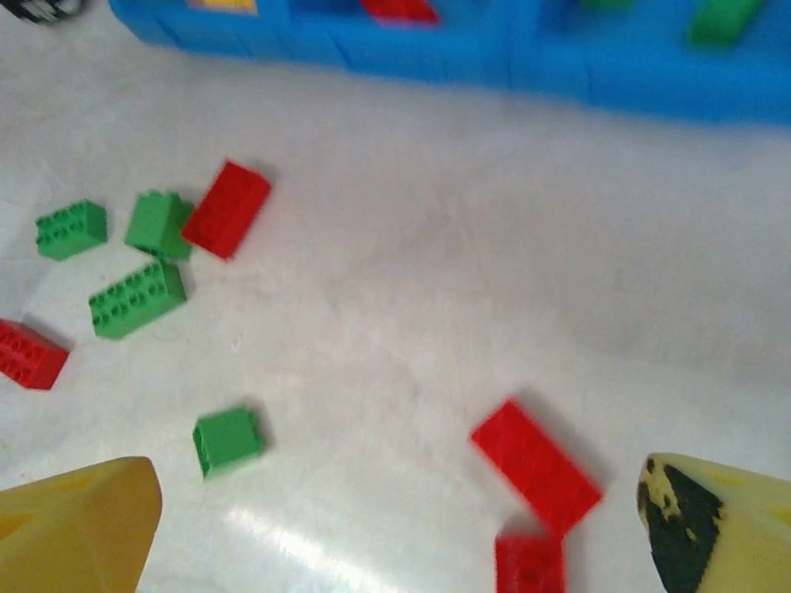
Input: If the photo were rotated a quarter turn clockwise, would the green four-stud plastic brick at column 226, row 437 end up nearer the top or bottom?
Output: top
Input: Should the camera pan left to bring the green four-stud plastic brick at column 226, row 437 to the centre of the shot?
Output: yes
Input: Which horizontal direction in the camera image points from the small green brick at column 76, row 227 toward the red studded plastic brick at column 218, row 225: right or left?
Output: right
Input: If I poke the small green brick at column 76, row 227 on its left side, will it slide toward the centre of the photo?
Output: yes
